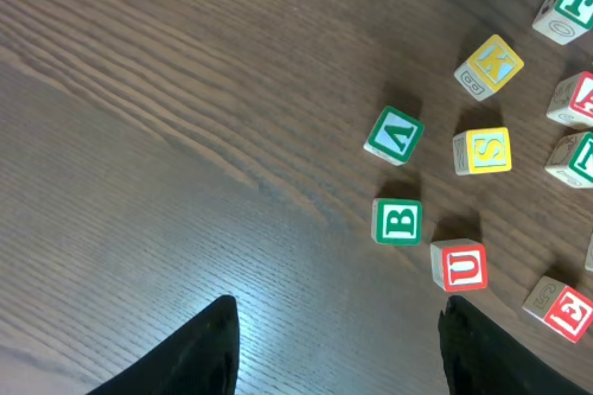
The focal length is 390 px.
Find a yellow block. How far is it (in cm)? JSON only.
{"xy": [496, 63], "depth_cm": 26.4}
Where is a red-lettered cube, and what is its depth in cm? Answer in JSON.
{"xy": [586, 94], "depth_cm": 26.5}
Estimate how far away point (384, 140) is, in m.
0.261
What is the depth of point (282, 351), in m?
0.287
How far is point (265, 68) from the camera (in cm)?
29.1
